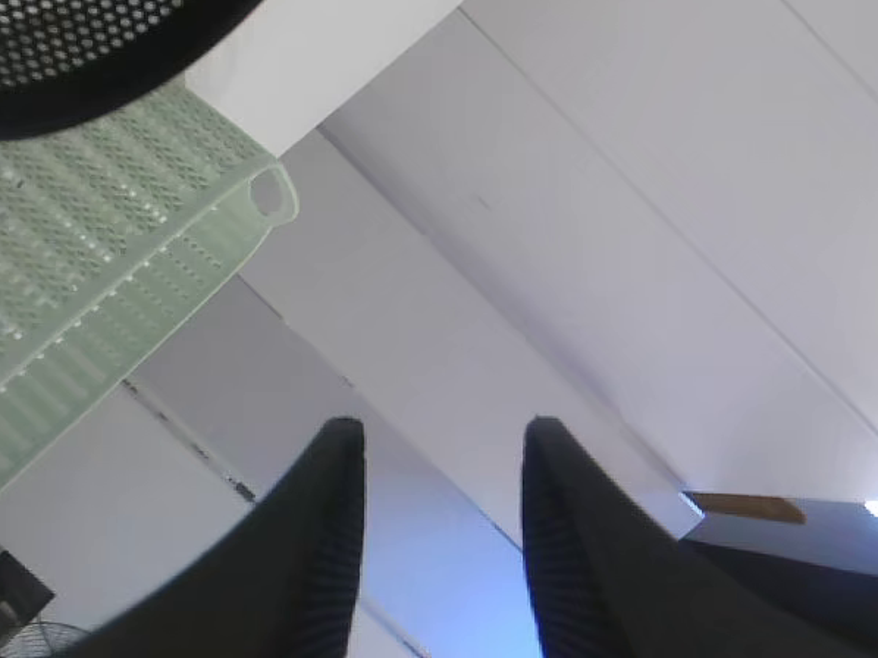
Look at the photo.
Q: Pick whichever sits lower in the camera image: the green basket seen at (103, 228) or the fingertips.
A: The fingertips.
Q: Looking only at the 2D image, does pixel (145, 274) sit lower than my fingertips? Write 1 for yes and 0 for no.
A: 0.
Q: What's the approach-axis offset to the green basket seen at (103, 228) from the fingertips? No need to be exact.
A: 5 inches.
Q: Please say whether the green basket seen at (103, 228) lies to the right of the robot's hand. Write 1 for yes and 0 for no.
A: 0
